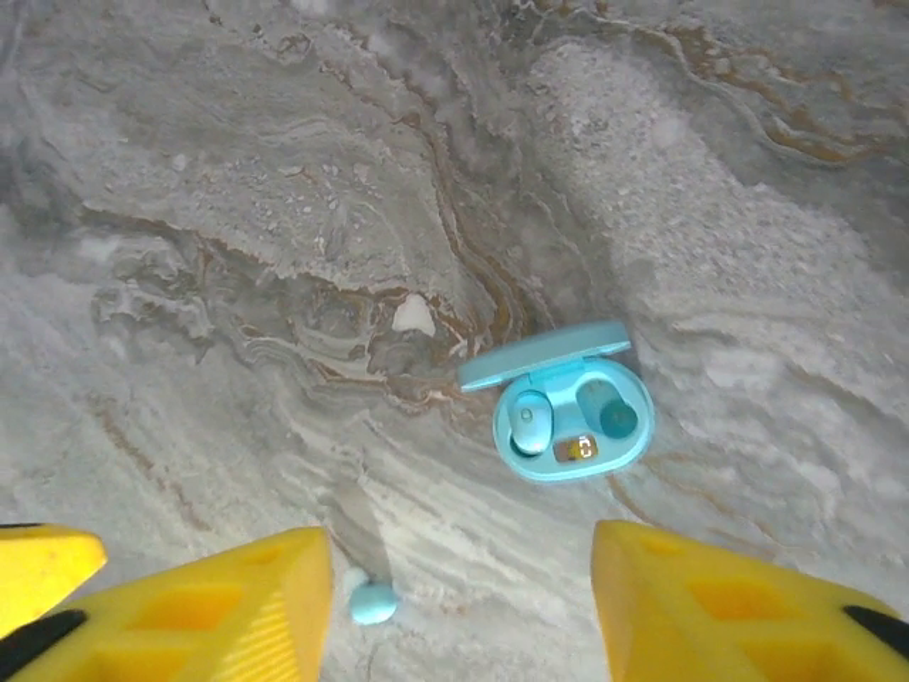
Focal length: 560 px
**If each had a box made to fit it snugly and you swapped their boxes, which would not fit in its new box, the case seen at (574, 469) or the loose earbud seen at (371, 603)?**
the case

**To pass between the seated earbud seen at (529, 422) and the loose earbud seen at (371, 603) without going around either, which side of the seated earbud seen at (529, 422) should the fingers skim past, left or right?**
left

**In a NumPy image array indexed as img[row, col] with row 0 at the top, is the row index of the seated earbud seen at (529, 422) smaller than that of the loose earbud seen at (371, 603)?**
yes

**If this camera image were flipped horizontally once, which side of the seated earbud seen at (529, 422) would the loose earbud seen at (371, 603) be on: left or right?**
right

